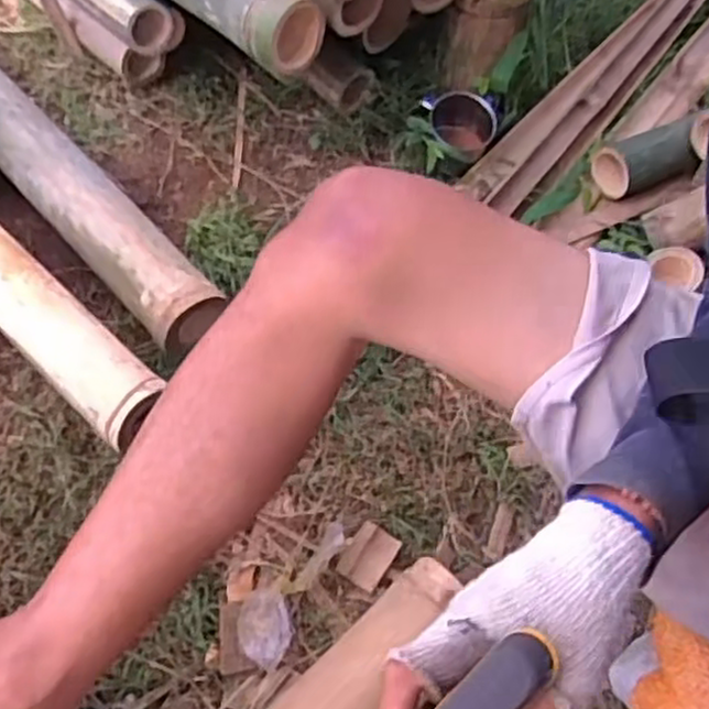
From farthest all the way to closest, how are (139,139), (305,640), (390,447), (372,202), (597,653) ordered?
(139,139) → (390,447) → (305,640) → (372,202) → (597,653)

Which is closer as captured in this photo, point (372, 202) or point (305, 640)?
point (372, 202)

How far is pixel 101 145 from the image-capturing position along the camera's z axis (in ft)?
3.087

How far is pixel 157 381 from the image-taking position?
2.056 ft

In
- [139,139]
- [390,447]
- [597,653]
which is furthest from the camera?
[139,139]

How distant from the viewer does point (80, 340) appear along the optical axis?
0.641m

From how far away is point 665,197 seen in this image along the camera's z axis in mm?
973

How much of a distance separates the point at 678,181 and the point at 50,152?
711 millimetres

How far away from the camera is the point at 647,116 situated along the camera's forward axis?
1061 mm

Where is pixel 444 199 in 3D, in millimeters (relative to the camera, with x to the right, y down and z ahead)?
(60, -103, 547)

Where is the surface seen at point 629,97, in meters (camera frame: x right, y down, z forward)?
(0.358, -0.334, 1.058)

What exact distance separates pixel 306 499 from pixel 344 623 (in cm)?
13.1

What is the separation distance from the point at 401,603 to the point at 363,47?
60.0cm

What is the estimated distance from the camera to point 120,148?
94.6cm

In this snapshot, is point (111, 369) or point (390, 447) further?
point (390, 447)

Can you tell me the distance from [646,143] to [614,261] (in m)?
0.451

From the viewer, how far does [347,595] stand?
0.796 metres

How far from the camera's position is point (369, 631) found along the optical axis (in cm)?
69.1

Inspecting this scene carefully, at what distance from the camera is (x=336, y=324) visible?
0.533 m

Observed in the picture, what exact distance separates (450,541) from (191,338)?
0.317m

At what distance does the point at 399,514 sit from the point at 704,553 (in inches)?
12.67

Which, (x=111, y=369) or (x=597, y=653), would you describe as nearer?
(x=597, y=653)

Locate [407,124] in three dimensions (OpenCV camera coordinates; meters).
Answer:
(0.062, -0.264, 0.942)
